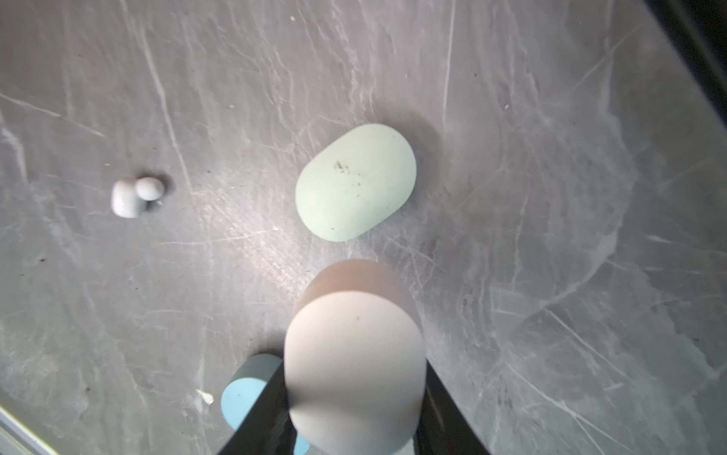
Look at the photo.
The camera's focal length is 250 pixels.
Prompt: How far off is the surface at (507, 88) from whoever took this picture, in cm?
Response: The camera is 12.6 centimeters from the surface at (507, 88).

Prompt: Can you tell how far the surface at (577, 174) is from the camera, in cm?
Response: Estimated at 13.2 centimeters.

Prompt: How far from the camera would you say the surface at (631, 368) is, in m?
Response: The depth is 0.149 meters.

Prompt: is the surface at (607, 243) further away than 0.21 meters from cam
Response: nope

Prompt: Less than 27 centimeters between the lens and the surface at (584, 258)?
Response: yep

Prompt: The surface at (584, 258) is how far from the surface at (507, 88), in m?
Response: Close to 0.095 meters.

